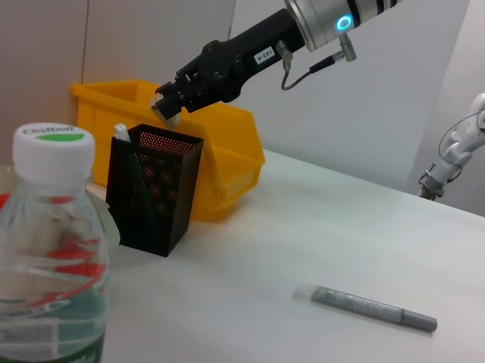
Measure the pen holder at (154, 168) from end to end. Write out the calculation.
Actual size: about 12.9 cm
Edges: (138, 248), (159, 129)
Size in the image = sqrt((159 - 138)^2 + (248 - 129)^2) = 121 px
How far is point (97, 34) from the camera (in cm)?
56.5
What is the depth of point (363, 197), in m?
0.760
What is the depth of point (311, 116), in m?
0.896
